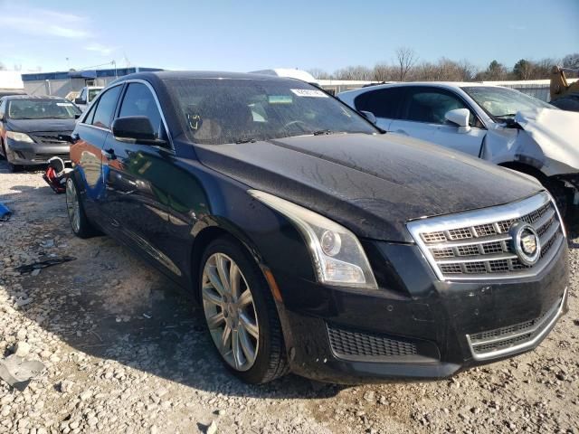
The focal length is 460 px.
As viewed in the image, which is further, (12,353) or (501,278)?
(12,353)

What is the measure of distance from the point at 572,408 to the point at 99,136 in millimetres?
4064

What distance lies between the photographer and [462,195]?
223 centimetres

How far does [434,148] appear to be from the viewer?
3236mm

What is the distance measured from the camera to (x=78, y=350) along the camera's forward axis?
2.88 metres

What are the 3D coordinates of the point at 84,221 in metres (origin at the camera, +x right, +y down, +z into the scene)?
(-2.13, 0.05, 4.77)

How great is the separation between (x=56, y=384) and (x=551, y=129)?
4804 mm

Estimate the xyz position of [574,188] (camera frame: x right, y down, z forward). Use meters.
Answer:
(2.81, -0.28, 4.54)

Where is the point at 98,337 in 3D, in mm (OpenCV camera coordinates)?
(-1257, 793, 3020)

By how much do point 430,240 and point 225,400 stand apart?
52.6 inches

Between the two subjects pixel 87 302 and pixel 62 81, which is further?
pixel 62 81

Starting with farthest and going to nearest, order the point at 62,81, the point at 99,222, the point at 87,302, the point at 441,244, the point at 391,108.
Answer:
1. the point at 62,81
2. the point at 391,108
3. the point at 99,222
4. the point at 87,302
5. the point at 441,244

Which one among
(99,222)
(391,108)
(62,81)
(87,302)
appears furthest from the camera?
(62,81)

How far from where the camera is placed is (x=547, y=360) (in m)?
2.71

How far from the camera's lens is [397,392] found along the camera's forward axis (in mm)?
2436

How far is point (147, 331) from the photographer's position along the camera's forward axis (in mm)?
3086

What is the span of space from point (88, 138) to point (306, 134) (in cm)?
243

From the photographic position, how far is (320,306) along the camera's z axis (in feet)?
6.53

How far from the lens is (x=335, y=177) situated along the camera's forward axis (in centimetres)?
239

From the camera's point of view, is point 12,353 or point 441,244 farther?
point 12,353

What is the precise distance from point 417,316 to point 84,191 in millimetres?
3716

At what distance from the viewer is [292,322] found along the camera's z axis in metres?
2.09

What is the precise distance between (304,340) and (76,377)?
1423mm
